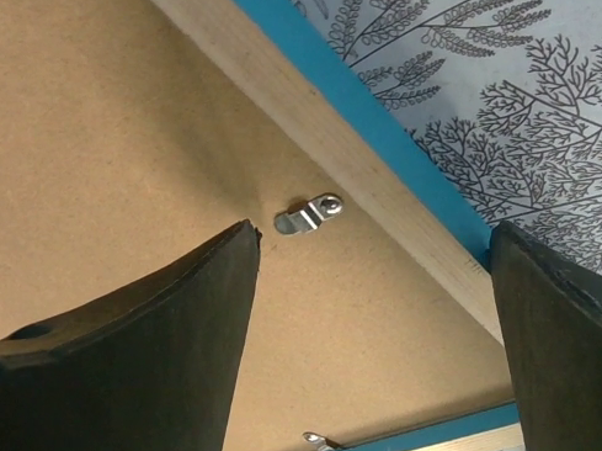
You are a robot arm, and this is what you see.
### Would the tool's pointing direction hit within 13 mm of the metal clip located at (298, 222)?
no

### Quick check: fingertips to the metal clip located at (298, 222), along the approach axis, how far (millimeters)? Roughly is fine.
About 9 mm, forward only.

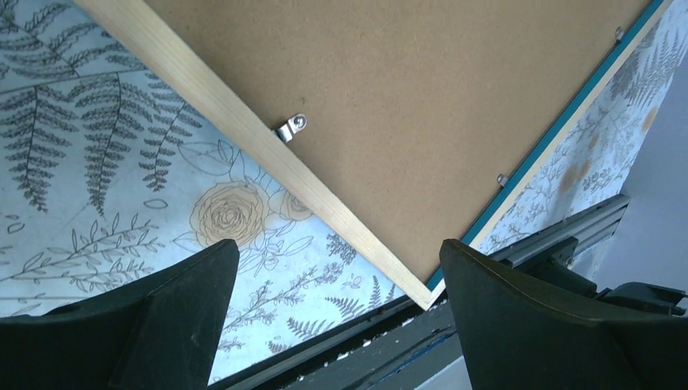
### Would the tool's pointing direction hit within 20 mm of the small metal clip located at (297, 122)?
no

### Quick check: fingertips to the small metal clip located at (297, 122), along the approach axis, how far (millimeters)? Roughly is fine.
About 54 mm, forward only.

